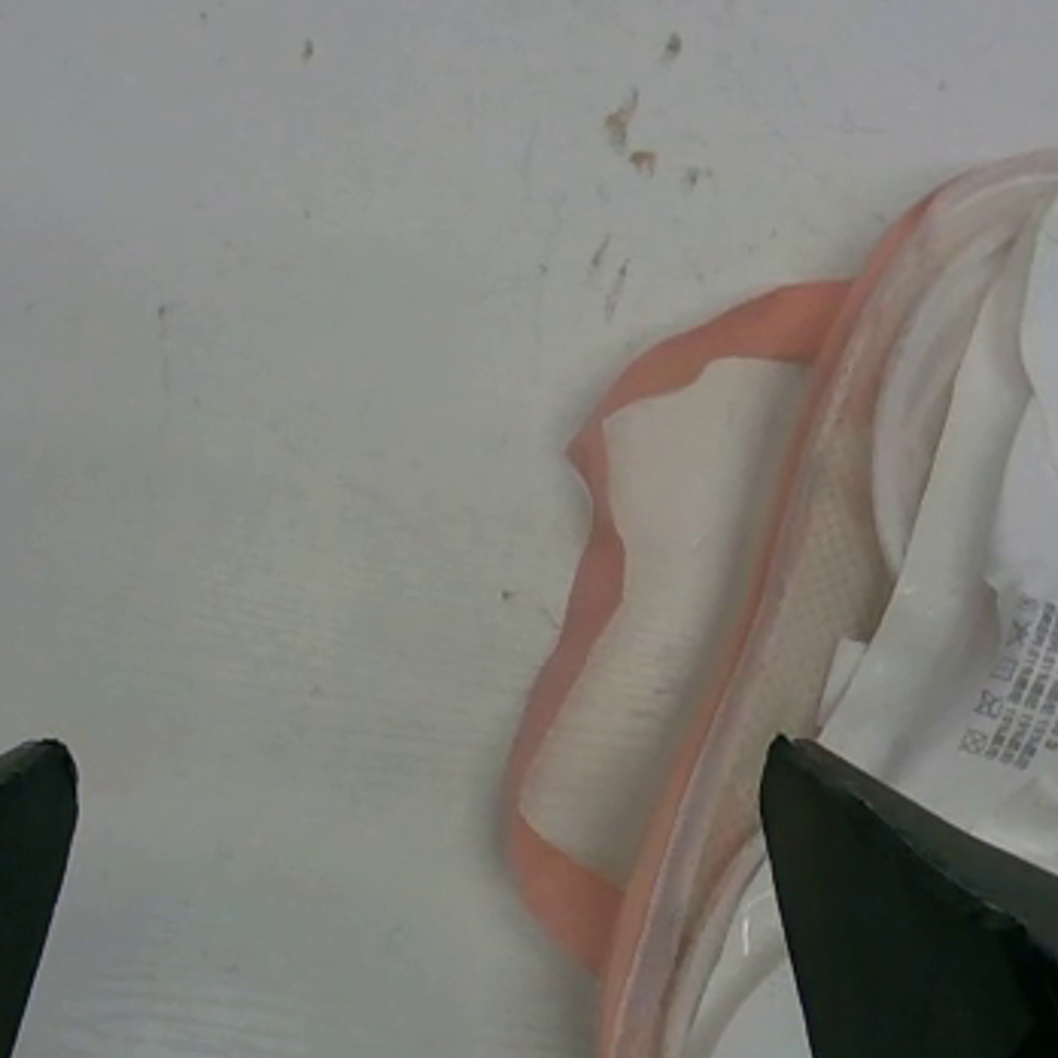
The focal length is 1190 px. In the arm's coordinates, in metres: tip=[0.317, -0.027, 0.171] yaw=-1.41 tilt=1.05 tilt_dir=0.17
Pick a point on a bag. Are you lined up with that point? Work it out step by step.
Bag: pixel (746, 542)
Going straight down, the gripper lands at: (468, 791)
Error right in the picture ~ 0.073 m
Error up in the picture ~ 0.065 m
Picture right, in the arm's axes = (cos(yaw), sin(yaw)) = (cos(-1.41), sin(-1.41)) = (0.160, -0.987)
Picture up, in the arm's axes = (-sin(yaw), cos(yaw)) = (0.987, 0.160)
Move = error right * picture right + error up * picture up = 0.073 * (0.160, -0.987) + 0.065 * (0.987, 0.160) = (0.076, -0.062) m
Goal = tip + move = (0.317, -0.027) + (0.076, -0.062) = (0.393, -0.089) m
Length of the move = sqrt(0.076**2 + (-0.062)**2) = 0.098 m
Lined up (within 0.02 m)? 0.098 >= 0.02, so no
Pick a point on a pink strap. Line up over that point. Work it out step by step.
Pink strap: pixel (779, 326)
Going straight down, the gripper lands at: (468, 791)
Error right in the picture ~ 0.085 m
Error up in the picture ~ 0.125 m
Picture right, in the arm's axes = (cos(yaw), sin(yaw)) = (cos(-1.41), sin(-1.41)) = (0.160, -0.987)
Picture up, in the arm's axes = (-sin(yaw), cos(yaw)) = (0.987, 0.160)
Move = error right * picture right + error up * picture up = 0.085 * (0.160, -0.987) + 0.125 * (0.987, 0.160) = (0.137, -0.064) m
Goal = tip + move = (0.317, -0.027) + (0.137, -0.064) = (0.454, -0.091) m
Length of the move = sqrt(0.137**2 + (-0.064)**2) = 0.151 m
Lined up to begin with (within 0.02 m)? 0.151 >= 0.02, so no
